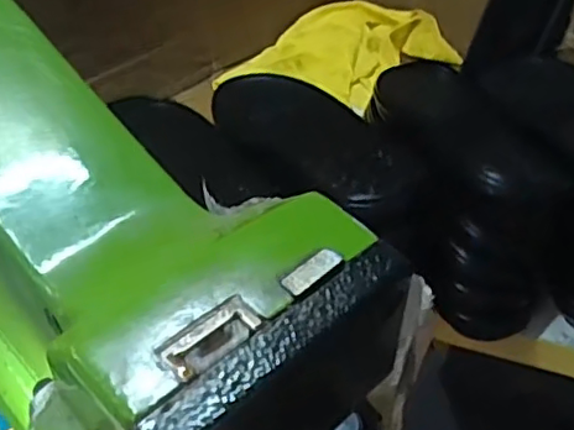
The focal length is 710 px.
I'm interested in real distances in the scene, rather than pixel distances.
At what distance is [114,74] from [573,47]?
0.515m

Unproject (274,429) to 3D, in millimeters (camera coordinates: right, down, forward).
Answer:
(-3, 51, 169)

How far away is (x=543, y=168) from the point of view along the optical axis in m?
0.528

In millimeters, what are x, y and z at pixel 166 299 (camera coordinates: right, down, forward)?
(-26, 19, 156)

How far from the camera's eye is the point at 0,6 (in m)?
0.246

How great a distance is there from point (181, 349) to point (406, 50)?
825 millimetres

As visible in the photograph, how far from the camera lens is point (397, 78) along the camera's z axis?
0.694 meters

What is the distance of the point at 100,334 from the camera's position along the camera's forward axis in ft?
0.489

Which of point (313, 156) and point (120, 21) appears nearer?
point (313, 156)

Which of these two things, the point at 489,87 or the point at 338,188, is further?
the point at 489,87

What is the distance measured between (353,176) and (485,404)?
3.314ft

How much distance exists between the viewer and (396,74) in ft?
2.288

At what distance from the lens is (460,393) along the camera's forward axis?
1397 mm

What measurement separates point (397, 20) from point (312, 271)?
0.816m

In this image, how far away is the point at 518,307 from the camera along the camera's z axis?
57.6 centimetres

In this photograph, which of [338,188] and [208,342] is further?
[338,188]

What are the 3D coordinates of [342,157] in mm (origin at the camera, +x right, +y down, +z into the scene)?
(43, -45, 559)

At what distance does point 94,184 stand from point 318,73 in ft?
2.257

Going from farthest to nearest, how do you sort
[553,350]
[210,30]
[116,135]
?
[210,30], [553,350], [116,135]

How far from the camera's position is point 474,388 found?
1.399 m

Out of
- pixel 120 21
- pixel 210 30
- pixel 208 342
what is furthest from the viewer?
pixel 210 30

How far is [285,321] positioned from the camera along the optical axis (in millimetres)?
152

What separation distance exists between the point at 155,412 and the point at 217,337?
2.0 centimetres
